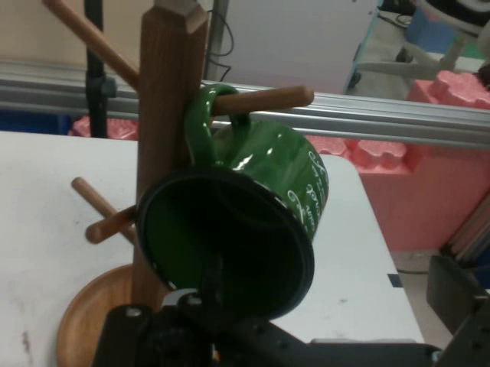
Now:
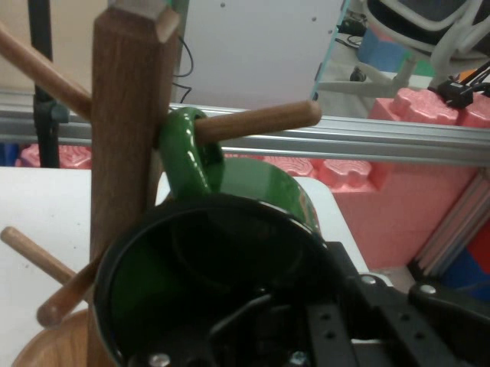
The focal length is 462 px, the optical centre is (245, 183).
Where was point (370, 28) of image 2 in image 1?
[420, 8]
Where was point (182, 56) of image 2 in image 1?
[223, 37]
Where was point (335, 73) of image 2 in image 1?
[380, 53]
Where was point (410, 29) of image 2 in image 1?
[458, 10]
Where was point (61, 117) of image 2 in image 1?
[110, 92]
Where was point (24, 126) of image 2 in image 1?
[76, 99]
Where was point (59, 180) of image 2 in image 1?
[107, 149]
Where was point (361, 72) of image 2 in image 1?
[408, 53]
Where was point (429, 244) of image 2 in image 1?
[463, 229]
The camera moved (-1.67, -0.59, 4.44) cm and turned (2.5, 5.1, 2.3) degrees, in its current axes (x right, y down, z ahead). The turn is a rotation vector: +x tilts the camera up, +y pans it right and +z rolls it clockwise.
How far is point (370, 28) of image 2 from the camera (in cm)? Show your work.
In image 1: (420, 8)
Lens distortion: small
With the camera's turn undone = (420, 8) rotated by (-2.5, -5.1, -2.3) degrees = (366, 29)
Parallax in x = 366 − 370 = -4 px, too small to triangulate
Estimated depth ≈ 253.2 cm
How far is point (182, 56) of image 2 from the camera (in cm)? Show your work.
In image 1: (223, 37)
Lens distortion: small
With the camera's turn undone = (223, 37) rotated by (-2.5, -5.1, -2.3) degrees = (177, 60)
Parallax in x = 177 − 182 = -5 px, too small to triangulate
Estimated depth ≈ 94.5 cm
